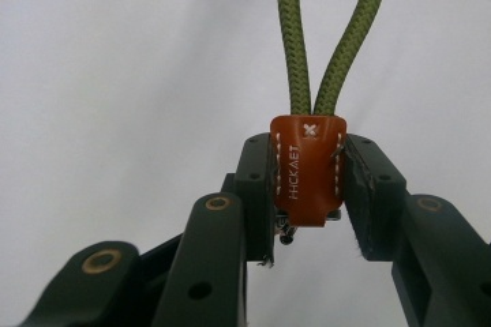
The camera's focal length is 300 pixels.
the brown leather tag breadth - 2.2 cm.
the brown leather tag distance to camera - 9.5 cm.
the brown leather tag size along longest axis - 3.6 cm.
